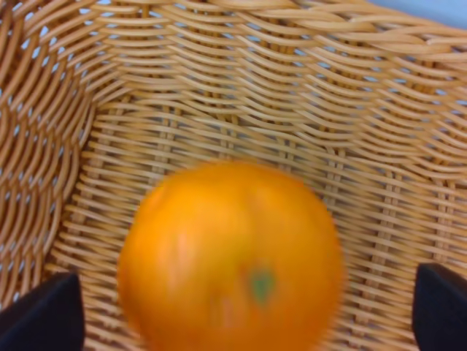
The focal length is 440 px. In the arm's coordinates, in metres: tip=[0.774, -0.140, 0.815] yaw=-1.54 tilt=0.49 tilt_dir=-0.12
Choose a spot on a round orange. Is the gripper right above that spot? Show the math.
Round orange: at (230, 266)
Where the gripper would land: (240, 278)
Error right in the image ≈ -0.003 m
Error up in the image ≈ 0.004 m
Image right, in the arm's axes = (cos(yaw), sin(yaw)) = (cos(-1.54), sin(-1.54)) = (0.031, -1.000)
Image up, in the arm's axes = (-sin(yaw), cos(yaw)) = (1.000, 0.031)
Move = error right × image right + error up × image up = -0.003 × (0.031, -1.000) + 0.004 × (1.000, 0.031) = (0.004, 0.003) m
Target = tip + move = (0.774, -0.140) + (0.004, 0.003) = (0.778, -0.137) m
Length of the move = √(0.004² + 0.003²) = 0.005 m
Lined up (within 0.02 m)? 0.005 < 0.02, so yes
